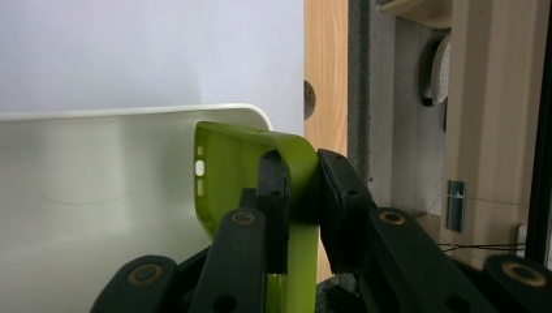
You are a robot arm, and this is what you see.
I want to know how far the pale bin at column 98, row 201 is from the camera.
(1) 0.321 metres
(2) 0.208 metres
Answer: (2)
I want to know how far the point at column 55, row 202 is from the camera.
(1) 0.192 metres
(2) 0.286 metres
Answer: (1)
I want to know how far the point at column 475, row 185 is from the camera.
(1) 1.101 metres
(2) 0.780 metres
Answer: (1)
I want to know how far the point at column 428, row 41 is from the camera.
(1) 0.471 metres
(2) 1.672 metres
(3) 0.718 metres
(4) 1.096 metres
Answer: (2)
